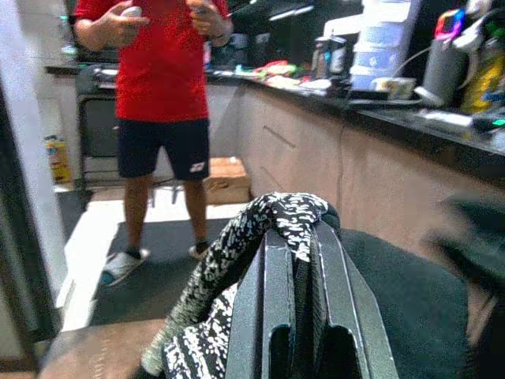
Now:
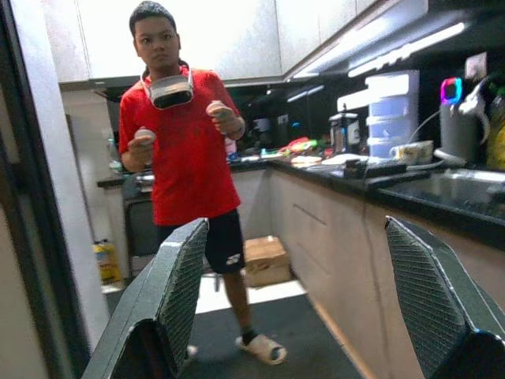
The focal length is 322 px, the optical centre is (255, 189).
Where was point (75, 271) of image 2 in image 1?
[20, 150]
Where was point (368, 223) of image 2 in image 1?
[342, 146]
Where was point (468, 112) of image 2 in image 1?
[462, 47]
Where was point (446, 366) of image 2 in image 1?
on the gripper
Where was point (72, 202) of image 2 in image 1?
[16, 70]
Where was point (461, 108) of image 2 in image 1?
[455, 42]
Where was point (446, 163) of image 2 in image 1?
[423, 103]
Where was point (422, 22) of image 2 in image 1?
out of view
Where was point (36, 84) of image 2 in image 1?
out of view
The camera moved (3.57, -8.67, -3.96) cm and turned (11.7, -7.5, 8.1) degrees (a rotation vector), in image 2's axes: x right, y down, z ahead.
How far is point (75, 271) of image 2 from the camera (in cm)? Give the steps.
In image 1: (20, 150)
Lens distortion: small
Corrected for the turn = (20, 150) rotated by (-11.7, 7.5, -8.1) degrees = (80, 245)
Disparity in y = 245 - 271 = -26 px
Pixels from centre = 245 - 189 = 56 px
Depth = (focal length · move down - pixels from centre · move ahead) / disparity = (322 · (-8.67) - 56 · (-3.96)) / (-26) = (-2791.74 - (-221.76)) / (-26) = -2569.98 / (-26) = 98.8 cm
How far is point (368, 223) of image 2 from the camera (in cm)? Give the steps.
In image 1: (342, 146)
Lens distortion: small
Corrected for the turn = (342, 146) rotated by (-11.7, 7.5, -8.1) degrees = (385, 196)
Disparity in y = 196 - 223 = -27 px
Pixels from centre = 196 - 189 = 7 px
Depth = (focal length · move down - pixels from centre · move ahead) / disparity = (322 · (-8.67) - 7 · (-3.96)) / (-27) = (-2791.74 - (-27.72)) / (-27) = -2764.02 / (-27) = 102.4 cm
